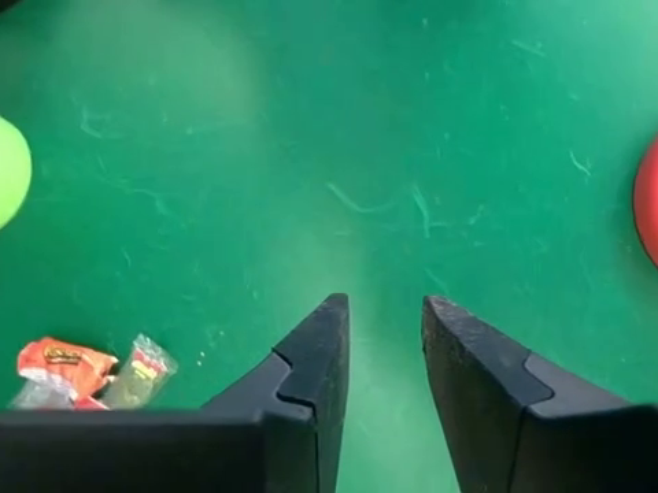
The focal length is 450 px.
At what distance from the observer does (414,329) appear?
0.996 feet

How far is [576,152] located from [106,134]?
1.198 feet

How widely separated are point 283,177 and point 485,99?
0.159 metres

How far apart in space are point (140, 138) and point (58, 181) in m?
0.080

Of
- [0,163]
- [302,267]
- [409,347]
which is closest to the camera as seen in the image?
[409,347]

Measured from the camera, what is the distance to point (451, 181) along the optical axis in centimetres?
31.2

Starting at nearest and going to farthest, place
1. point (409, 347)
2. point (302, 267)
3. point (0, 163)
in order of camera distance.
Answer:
point (409, 347) → point (302, 267) → point (0, 163)

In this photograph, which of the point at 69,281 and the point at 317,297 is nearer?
the point at 317,297

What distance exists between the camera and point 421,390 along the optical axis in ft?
0.975

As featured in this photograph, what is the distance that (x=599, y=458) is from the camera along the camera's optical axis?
0.042 meters

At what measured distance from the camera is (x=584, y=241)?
0.288m

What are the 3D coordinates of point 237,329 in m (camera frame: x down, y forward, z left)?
(0.060, 0.331, 0.066)

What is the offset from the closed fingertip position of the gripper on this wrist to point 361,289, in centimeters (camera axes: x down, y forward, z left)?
(1.2, 20.7, -0.6)

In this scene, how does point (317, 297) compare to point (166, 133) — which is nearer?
point (317, 297)

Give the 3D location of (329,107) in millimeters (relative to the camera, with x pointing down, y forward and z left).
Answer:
(-106, 340, -1)

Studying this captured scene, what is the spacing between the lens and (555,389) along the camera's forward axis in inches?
2.38

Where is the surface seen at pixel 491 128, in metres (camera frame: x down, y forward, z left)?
(-0.085, 0.311, -0.116)

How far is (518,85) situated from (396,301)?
0.178 m

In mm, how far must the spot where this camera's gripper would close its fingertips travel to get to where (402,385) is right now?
209

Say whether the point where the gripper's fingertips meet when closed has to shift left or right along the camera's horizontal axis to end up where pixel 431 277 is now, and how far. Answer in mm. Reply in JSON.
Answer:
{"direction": "right", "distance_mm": 54}

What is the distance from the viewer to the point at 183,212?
1.159 feet

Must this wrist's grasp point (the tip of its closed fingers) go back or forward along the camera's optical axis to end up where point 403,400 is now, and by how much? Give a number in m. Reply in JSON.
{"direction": "forward", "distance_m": 0.190}

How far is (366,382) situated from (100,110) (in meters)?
0.311

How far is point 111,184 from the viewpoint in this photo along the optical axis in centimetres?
37.1

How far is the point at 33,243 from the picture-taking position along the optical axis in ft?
1.243

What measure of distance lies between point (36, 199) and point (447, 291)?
0.343 m
